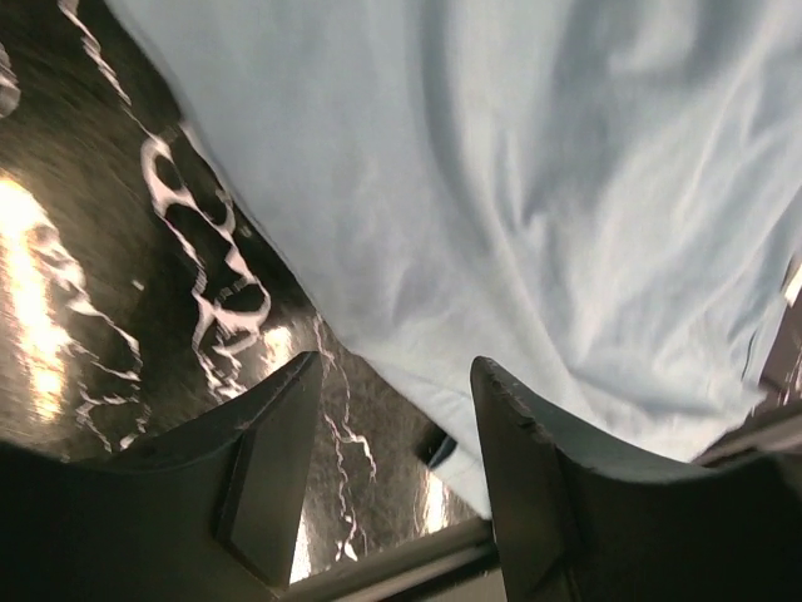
Question: How far is the cloth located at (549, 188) from where the fingertips are? Answer in cm.
Answer: approximately 13.1cm

